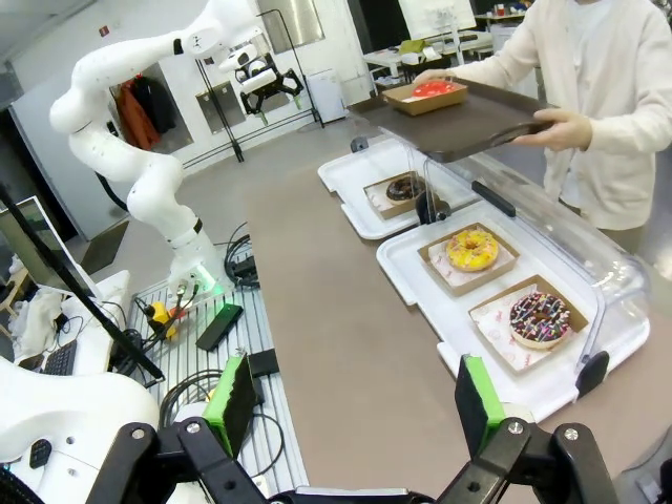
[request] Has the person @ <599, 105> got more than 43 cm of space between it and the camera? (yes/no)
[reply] yes
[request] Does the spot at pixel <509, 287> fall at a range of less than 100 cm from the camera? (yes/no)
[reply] yes
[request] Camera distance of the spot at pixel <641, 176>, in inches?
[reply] 24.7 in
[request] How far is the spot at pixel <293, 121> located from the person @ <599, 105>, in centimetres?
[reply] 411.1 cm
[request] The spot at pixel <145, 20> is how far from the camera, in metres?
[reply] 3.120 m
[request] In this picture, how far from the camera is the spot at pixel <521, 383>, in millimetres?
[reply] 457 mm
